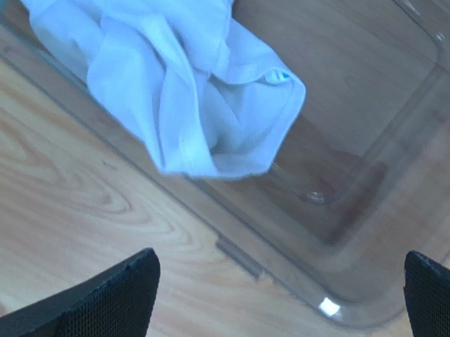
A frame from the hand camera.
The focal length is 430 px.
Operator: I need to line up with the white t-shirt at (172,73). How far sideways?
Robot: Left 0.073 meters
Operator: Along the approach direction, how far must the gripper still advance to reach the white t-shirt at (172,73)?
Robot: About 0.161 meters
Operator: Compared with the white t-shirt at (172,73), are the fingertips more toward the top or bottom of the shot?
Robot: Bottom
